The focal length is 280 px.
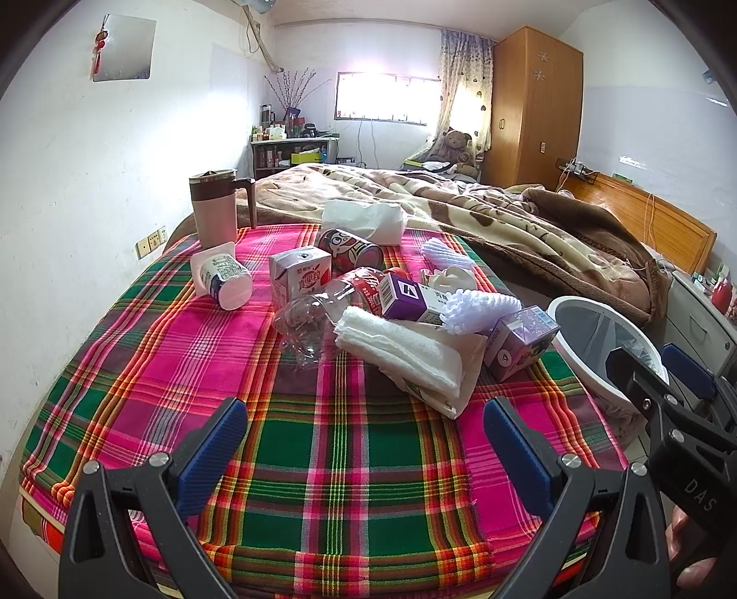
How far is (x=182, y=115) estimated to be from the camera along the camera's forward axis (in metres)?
1.048

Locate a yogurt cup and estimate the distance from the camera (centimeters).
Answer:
[225, 278], 27.0 centimeters

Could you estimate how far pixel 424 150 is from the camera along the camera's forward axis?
2177 millimetres

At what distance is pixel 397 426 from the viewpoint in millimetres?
196

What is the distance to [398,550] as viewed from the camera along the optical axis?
12.1 cm

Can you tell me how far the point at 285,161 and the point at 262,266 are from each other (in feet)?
7.323

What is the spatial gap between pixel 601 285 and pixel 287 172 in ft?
4.581

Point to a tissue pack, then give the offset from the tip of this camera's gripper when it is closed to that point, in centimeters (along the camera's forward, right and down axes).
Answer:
(364,221), offset (30.1, 0.0, -18.8)

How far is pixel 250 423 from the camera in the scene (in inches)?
7.35

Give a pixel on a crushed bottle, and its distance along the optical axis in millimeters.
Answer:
(313, 318), 219 millimeters

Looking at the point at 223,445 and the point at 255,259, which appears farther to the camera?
the point at 255,259

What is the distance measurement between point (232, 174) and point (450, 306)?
1.340 feet

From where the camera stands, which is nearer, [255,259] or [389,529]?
[389,529]

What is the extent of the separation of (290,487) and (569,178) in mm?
2252

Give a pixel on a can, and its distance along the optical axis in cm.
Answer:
[350,249], 34.4 cm

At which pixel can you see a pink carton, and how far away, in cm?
(299, 276), 24.9 cm

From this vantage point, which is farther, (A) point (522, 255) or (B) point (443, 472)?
(A) point (522, 255)

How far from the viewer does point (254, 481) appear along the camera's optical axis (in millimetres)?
149

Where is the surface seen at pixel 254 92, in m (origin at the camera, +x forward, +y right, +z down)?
(1.713, -0.934, -1.924)

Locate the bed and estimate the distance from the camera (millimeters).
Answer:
(152, 368), 213 millimeters

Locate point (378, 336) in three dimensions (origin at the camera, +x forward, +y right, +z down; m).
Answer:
(0.194, 0.010, 0.012)

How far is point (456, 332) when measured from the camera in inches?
7.75

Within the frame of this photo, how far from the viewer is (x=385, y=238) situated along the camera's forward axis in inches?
17.10
